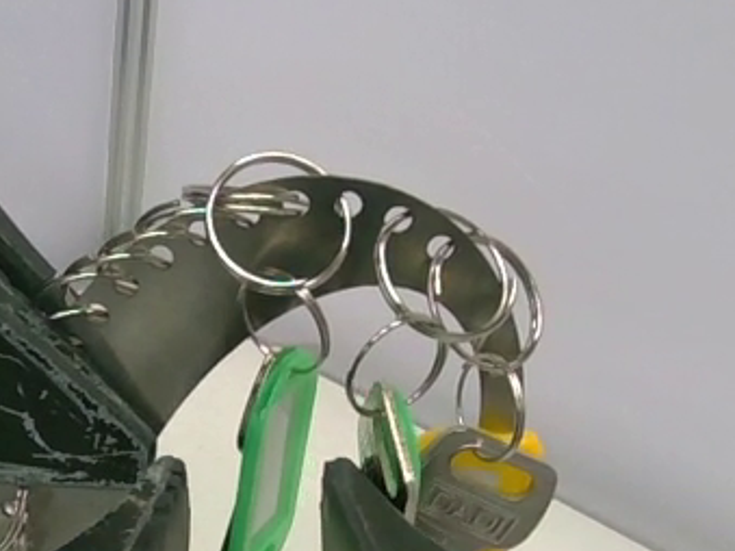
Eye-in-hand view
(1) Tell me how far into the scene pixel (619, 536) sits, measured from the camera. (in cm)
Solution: Depth: 67.6 centimetres.
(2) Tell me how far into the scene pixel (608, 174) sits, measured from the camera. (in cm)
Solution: Depth: 66.7 centimetres.
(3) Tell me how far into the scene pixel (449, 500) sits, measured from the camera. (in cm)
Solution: Depth: 13.7 centimetres.
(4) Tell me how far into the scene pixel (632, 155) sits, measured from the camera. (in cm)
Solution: Depth: 65.5 centimetres.
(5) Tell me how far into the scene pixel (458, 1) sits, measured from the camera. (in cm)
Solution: Depth: 70.2 centimetres.
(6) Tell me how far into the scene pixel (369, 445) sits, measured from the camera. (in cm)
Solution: Depth: 14.0 centimetres.
